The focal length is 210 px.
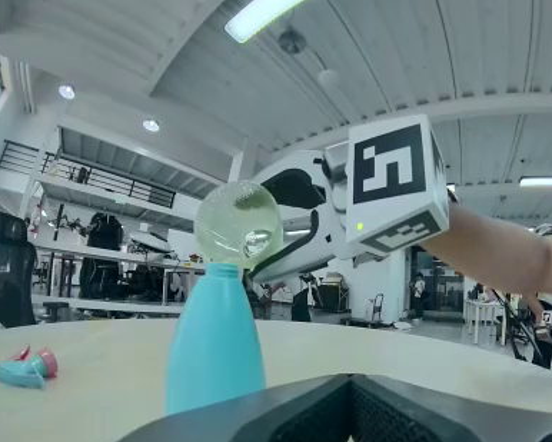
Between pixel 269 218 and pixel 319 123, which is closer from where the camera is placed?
pixel 269 218

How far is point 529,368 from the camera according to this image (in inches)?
5.17

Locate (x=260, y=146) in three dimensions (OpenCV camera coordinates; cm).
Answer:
(-25.0, -112.4, 339.8)

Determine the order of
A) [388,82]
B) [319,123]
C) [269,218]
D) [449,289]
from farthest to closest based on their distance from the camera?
1. [449,289]
2. [319,123]
3. [388,82]
4. [269,218]

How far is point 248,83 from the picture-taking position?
2309mm

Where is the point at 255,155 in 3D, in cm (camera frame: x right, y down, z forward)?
(-31.4, -94.7, 325.4)

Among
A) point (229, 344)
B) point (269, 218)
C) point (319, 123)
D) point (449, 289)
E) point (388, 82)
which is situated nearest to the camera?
point (229, 344)

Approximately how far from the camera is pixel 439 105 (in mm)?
1780

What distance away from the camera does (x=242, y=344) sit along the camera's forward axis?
5.23 inches

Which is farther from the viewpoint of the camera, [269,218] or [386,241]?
[269,218]

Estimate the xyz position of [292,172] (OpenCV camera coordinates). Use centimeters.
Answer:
(1.5, -4.8, 22.0)

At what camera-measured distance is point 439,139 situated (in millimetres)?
2238

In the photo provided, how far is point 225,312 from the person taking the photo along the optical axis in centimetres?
14.0

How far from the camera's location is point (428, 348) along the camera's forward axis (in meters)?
0.335

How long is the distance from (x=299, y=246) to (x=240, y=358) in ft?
0.331

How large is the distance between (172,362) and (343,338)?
47.9 centimetres

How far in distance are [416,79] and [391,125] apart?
2.377 metres

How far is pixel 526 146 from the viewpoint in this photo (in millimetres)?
1597

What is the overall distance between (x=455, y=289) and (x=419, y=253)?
1443 millimetres

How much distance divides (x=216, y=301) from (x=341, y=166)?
5.19 inches

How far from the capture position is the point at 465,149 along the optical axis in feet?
7.184

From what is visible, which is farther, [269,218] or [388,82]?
[388,82]

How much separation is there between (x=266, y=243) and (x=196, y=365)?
0.113 meters
